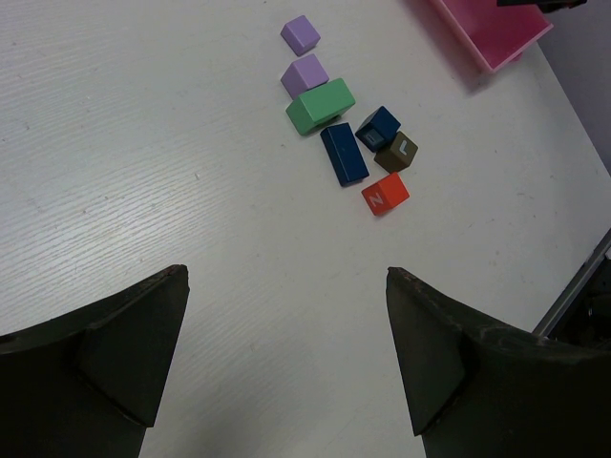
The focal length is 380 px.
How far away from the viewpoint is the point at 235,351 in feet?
1.004

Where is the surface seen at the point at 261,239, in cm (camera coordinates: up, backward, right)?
(-0.6, -33.4, -3.3)

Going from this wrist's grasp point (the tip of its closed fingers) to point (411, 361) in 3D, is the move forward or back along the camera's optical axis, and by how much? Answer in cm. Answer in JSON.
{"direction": "back", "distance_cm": 3.5}

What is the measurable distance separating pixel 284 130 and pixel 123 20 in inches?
6.56

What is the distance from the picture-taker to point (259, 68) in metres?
0.369

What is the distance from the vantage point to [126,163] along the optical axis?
0.298m

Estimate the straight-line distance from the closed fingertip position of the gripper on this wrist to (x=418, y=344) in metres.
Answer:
0.060

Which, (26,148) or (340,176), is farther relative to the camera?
(340,176)

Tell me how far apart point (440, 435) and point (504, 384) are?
1.48 inches

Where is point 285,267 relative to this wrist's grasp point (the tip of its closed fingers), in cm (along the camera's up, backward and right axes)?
(-1.5, -19.0, -0.6)

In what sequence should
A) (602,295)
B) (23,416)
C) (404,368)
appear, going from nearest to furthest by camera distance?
(23,416) → (404,368) → (602,295)

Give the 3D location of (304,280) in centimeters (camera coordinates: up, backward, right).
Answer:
(-4.3, -34.5, 0.5)

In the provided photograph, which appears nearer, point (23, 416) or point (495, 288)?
point (23, 416)

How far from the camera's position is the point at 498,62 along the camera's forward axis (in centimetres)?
51.4

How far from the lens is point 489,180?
1.585 feet

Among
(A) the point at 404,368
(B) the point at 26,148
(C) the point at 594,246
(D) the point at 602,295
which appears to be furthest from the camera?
(C) the point at 594,246

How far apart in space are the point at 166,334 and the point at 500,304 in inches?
17.13

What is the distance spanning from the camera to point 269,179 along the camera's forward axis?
349 millimetres

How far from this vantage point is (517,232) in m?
0.488

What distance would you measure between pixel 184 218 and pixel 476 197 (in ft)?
1.167

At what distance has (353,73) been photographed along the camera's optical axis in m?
0.420

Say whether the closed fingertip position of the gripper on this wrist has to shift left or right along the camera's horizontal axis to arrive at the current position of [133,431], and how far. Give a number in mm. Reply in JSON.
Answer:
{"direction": "left", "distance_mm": 40}

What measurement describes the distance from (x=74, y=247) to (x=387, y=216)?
0.289 metres

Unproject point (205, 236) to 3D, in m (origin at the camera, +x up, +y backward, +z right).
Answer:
(-0.003, -0.314, -0.078)

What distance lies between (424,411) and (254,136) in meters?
0.294

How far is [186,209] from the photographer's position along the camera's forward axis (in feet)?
1.022

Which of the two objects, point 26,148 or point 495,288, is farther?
point 495,288
